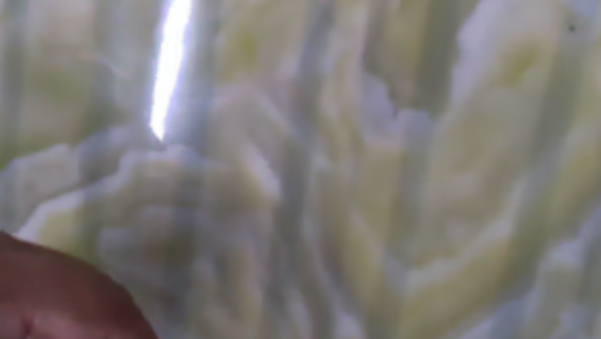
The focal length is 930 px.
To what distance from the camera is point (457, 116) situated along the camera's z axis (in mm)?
290

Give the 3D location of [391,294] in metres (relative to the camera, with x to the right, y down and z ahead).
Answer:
(0.030, 0.041, 0.306)

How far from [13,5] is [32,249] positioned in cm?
12.7

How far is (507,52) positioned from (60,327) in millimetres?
152

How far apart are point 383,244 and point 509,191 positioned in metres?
0.045

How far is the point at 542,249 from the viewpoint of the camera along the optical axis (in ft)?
0.933

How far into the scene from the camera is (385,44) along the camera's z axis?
0.970ft

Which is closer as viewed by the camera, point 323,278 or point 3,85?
point 323,278

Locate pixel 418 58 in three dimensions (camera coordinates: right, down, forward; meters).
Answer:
(0.037, -0.034, 0.292)

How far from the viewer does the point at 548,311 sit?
28.6 cm

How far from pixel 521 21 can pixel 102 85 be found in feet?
0.495

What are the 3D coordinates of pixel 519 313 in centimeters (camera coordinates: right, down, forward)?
(6.9, 4.5, 29.0)

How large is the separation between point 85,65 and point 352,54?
10.3 centimetres

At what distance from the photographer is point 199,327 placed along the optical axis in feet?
1.113

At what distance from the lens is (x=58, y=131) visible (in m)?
0.352

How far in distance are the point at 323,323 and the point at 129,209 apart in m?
0.084

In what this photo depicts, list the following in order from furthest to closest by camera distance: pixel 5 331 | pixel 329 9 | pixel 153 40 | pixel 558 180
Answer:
pixel 153 40 → pixel 329 9 → pixel 558 180 → pixel 5 331

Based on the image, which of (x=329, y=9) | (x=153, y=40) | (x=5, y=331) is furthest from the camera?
(x=153, y=40)

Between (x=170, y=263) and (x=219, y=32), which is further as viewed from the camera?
(x=170, y=263)

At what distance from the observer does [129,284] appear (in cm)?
34.9

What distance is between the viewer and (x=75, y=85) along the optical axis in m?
0.346

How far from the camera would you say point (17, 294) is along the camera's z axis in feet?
0.821

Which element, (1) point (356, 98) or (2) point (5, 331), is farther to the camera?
(1) point (356, 98)
